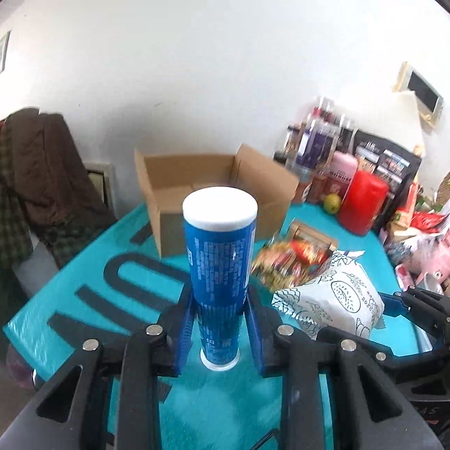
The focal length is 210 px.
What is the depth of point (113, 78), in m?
0.595
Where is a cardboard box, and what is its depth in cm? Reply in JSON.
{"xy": [167, 178], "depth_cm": 48.8}
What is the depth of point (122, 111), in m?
0.681
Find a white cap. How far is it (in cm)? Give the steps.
Pixel: (221, 208)
Endpoints: (182, 209), (257, 209)
Apparent size = 257 - 182 = 75 px
Real size ≈ 2.7 cm
Distance = focal length · real size / apparent size = 210 · 2.7 / 75 = 7.6 cm
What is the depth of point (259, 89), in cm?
54.6
